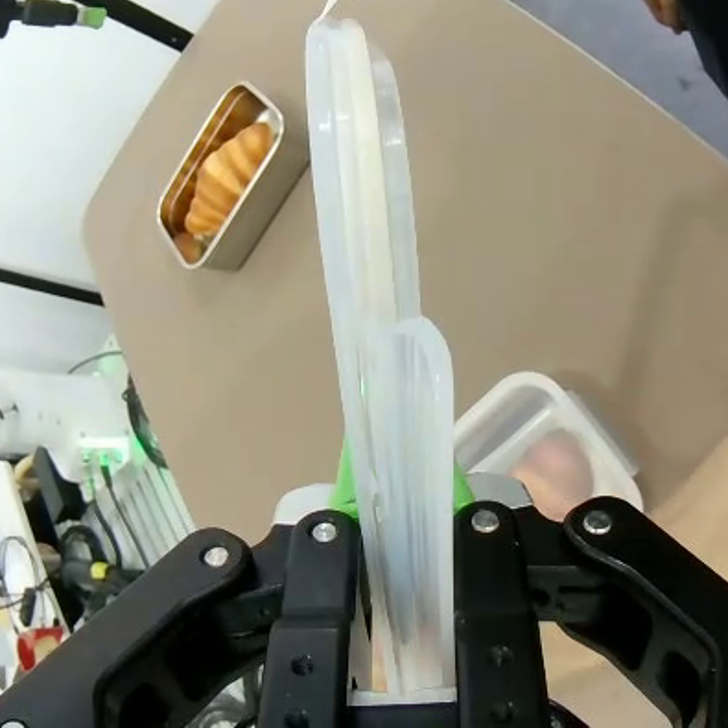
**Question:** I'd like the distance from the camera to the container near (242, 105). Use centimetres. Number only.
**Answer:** 69

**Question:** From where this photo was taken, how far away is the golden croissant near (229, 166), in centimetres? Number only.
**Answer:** 67

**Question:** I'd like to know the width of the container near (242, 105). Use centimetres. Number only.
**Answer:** 19

